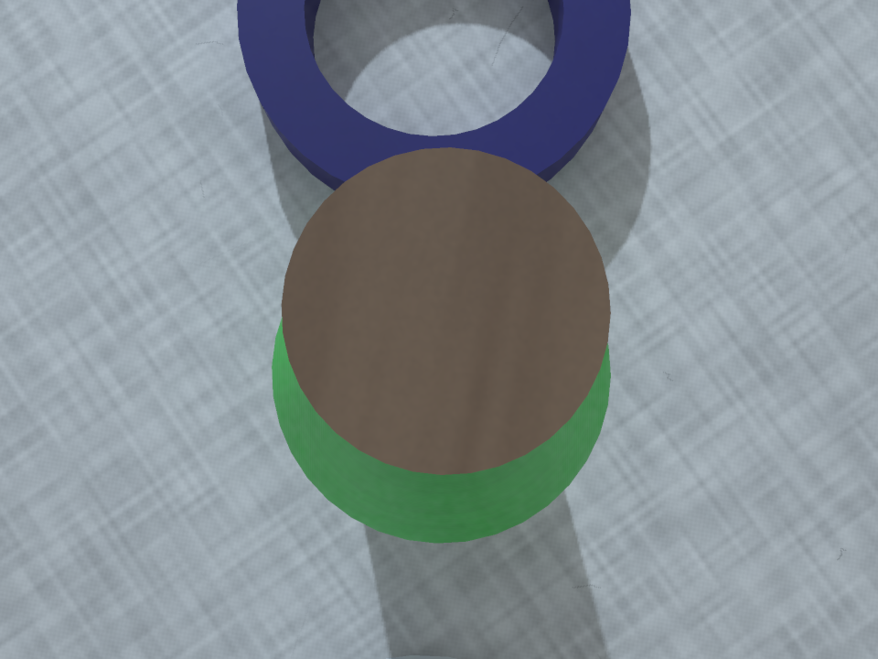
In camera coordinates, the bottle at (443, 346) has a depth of 9.8 centimetres.
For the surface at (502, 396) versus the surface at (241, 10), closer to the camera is the surface at (502, 396).
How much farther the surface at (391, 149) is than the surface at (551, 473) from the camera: 13.6 centimetres.
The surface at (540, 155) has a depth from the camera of 31.1 centimetres.
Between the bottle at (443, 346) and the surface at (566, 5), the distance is 24.1 centimetres.
